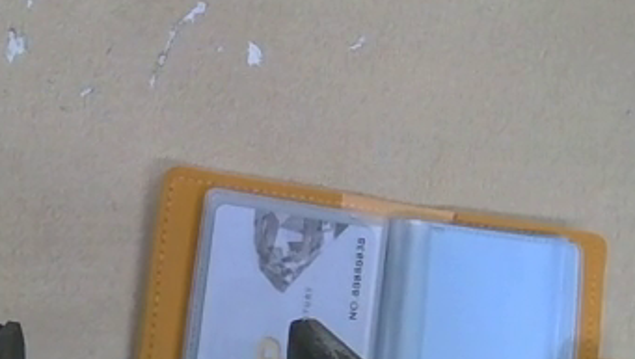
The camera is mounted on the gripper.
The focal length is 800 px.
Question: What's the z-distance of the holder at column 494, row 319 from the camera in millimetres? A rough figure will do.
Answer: 263mm

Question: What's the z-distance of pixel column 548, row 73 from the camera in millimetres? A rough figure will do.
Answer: 299mm

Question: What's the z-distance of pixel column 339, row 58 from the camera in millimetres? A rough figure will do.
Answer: 257mm

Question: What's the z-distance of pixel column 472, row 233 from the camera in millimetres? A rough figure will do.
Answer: 262mm

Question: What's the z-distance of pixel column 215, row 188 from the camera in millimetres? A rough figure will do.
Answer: 227mm

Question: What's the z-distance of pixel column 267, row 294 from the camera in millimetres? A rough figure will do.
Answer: 229mm

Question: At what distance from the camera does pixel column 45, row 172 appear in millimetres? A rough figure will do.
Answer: 210mm

